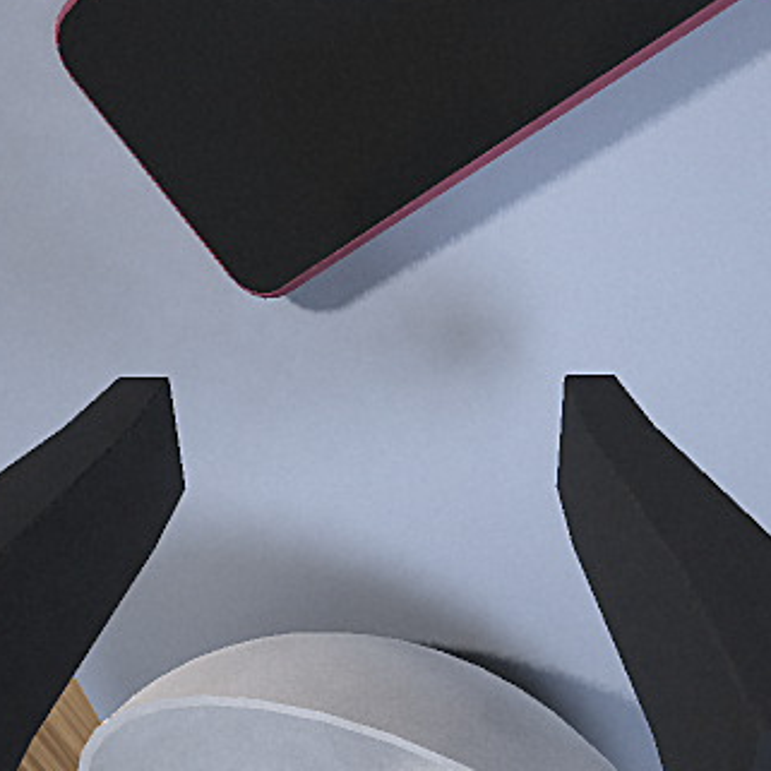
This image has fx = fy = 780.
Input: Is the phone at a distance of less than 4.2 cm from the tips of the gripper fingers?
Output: no
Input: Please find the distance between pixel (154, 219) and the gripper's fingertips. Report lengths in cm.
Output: roughly 8.1 cm
